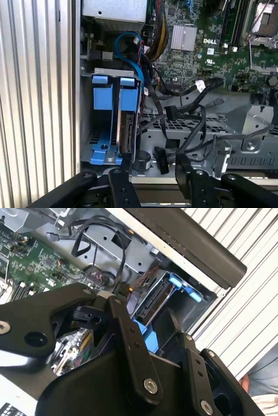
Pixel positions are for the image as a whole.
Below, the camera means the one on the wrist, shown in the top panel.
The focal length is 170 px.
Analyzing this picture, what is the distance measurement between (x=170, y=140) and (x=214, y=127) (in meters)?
0.094

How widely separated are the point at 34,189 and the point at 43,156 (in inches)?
3.65

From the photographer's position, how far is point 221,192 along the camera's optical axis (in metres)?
0.103

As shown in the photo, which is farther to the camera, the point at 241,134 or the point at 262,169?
the point at 262,169

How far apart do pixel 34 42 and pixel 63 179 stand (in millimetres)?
308

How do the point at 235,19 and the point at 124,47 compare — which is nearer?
the point at 124,47

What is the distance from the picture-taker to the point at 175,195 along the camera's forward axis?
23.0 centimetres

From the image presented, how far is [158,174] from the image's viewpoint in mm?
232

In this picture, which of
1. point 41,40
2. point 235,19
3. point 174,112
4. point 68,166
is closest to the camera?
point 174,112

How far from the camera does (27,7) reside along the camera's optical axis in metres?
0.302

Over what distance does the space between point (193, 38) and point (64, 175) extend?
411 mm

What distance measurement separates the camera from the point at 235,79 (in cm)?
34.9

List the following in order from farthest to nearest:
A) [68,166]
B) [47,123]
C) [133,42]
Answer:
1. [68,166]
2. [47,123]
3. [133,42]

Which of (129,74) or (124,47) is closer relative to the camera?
(129,74)

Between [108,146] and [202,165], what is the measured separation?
5.95 inches

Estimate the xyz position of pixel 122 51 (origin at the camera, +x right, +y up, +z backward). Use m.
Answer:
(-0.026, 0.085, -0.265)

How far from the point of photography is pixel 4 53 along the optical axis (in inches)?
12.48

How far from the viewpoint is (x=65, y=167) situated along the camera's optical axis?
396mm

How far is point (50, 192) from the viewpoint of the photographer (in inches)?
3.41

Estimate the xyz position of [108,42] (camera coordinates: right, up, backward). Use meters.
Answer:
(-0.046, 0.097, -0.260)

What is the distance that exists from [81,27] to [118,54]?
8.1 cm

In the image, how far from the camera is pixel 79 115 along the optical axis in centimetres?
19.3

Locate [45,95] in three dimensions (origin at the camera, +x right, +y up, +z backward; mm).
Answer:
(-190, 22, -345)
